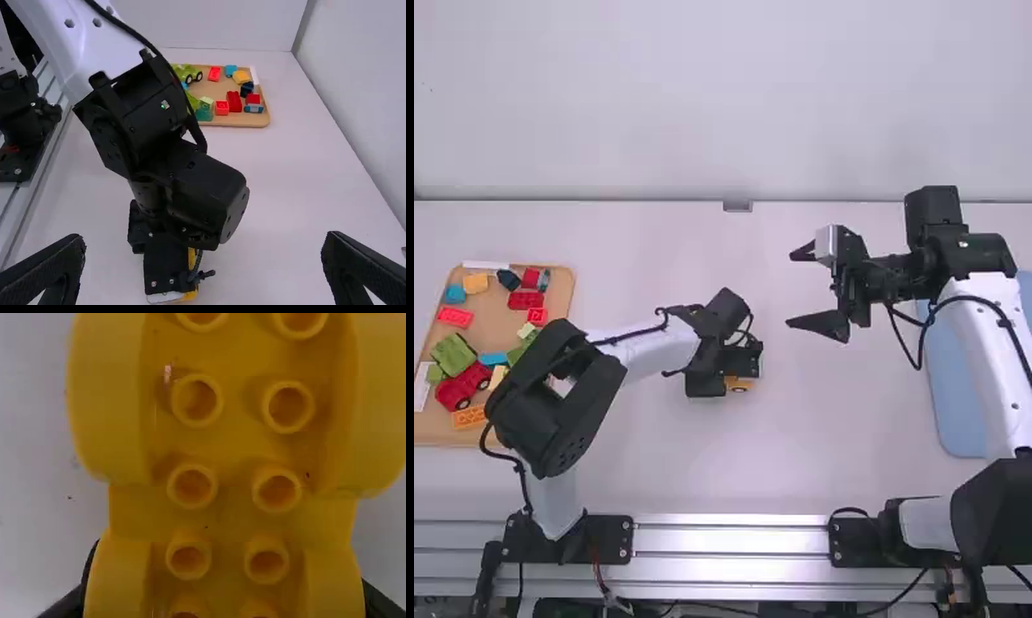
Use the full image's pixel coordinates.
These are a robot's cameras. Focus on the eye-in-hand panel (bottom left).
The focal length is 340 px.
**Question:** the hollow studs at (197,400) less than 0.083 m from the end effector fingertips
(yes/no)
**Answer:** yes

